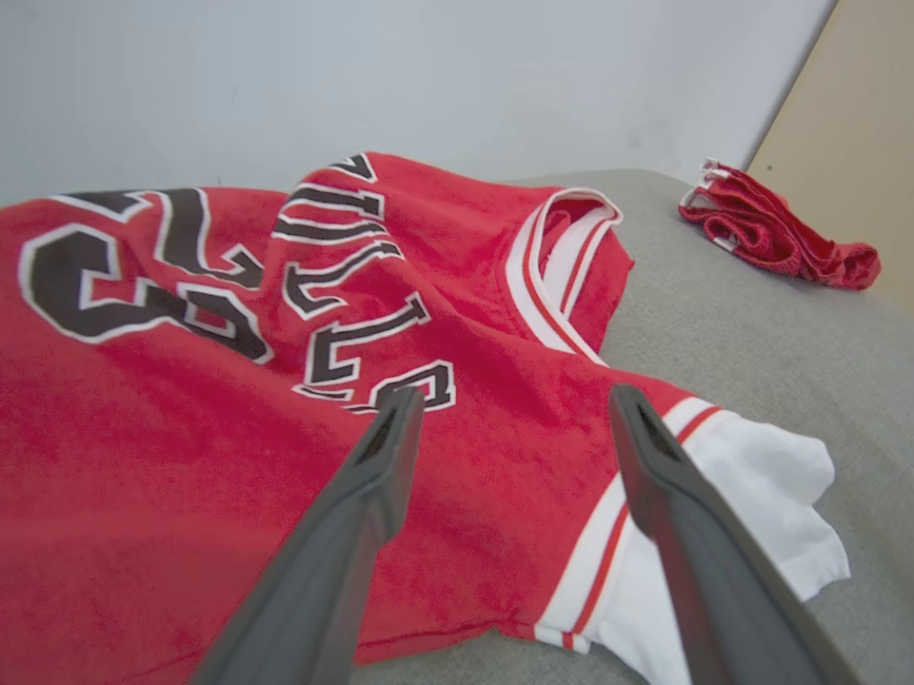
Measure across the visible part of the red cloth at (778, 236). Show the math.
Actual span ~ 18.9 cm
Edges: (695, 188), (866, 287)
Span in pixels = sqrt((866 - 695)**2 + (287 - 188)**2) = 198 px
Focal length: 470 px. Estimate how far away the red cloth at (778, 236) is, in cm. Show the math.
Distance = focal length * actual span / span in pixels = 470 * 18.9 / 198 = 44.9 cm
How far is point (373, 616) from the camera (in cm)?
13.1
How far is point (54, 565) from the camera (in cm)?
10.9
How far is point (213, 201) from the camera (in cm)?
18.9
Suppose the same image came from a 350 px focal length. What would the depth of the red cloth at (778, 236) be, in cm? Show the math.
Distance = focal length * actual span / span in pixels = 350 * 18.9 / 198 = 33.4 cm
